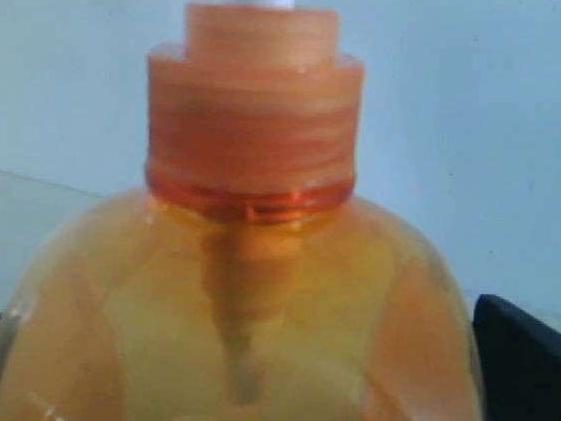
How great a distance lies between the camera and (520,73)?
1.290 ft

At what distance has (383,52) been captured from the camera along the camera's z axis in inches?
16.83

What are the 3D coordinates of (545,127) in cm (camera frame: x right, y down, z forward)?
(21.4, -6.7, 40.1)

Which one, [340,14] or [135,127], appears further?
[135,127]

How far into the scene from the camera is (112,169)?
23.19 inches

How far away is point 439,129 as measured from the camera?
17.07 inches

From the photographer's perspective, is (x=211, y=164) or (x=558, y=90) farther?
(x=211, y=164)

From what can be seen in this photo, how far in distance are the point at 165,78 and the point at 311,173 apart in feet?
0.60

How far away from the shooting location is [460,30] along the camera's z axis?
398mm

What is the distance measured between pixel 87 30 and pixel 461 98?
39.3 centimetres

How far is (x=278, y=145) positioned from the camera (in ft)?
1.68

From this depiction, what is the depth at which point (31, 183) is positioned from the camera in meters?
0.64

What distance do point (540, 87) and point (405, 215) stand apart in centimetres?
15.8

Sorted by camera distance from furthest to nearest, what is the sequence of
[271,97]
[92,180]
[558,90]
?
[92,180], [271,97], [558,90]

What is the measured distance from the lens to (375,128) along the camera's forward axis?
45.6 centimetres

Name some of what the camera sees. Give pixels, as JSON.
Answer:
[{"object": "bottle", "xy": [250, 305]}]

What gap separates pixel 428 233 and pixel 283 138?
0.17 meters

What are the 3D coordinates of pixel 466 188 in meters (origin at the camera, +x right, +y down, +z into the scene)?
(0.167, -0.020, 0.445)
